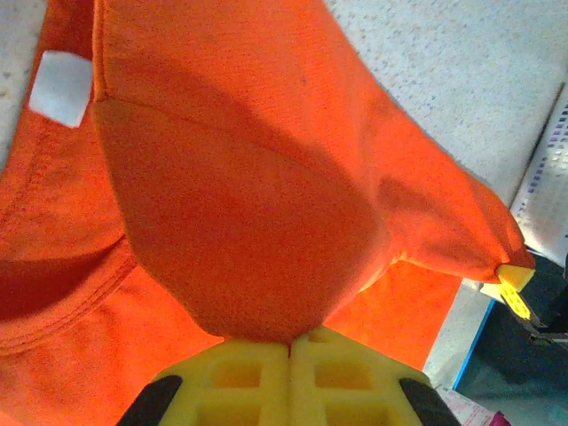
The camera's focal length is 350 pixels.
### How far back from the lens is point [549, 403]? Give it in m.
Roughly 0.653 metres.

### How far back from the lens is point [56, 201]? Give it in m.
Roughly 0.143 metres.

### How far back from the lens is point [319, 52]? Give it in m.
Roughly 0.205 metres.

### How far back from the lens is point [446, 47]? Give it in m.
Roughly 0.299 metres.

